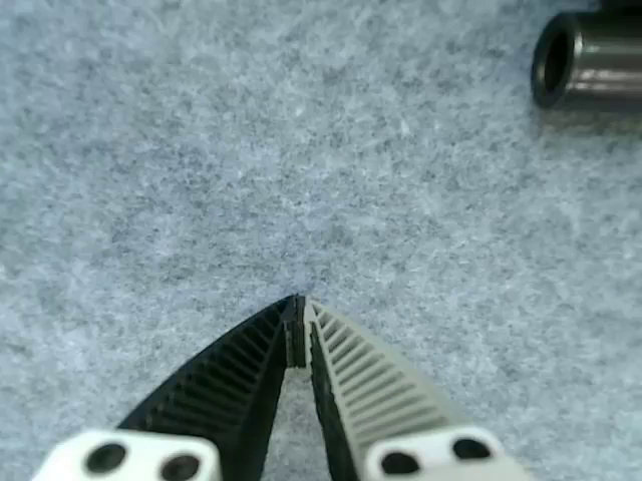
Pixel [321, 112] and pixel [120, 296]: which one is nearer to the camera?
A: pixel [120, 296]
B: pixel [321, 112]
B: pixel [321, 112]
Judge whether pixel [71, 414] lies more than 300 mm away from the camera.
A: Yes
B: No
B: No
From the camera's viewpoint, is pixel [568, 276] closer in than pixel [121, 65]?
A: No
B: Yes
A: No
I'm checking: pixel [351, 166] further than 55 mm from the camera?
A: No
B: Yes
B: Yes
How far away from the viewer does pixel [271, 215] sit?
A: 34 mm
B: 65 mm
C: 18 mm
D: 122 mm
D: 122 mm
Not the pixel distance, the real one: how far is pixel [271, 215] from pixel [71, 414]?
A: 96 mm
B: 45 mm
A: 96 mm
